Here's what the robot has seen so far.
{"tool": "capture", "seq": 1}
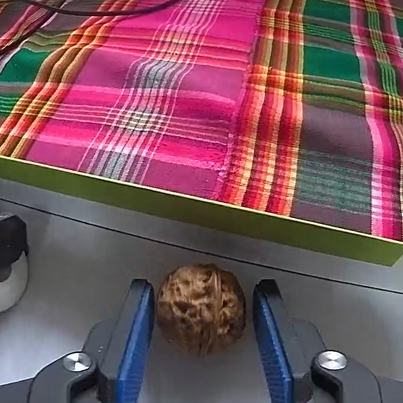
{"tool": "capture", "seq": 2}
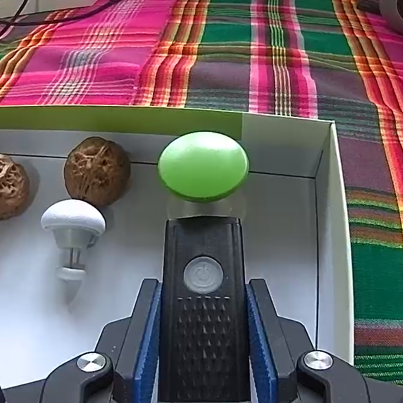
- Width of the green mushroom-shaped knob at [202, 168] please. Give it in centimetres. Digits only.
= 3.4
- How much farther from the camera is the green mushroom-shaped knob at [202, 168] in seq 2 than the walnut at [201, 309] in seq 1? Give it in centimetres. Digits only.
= 2.7
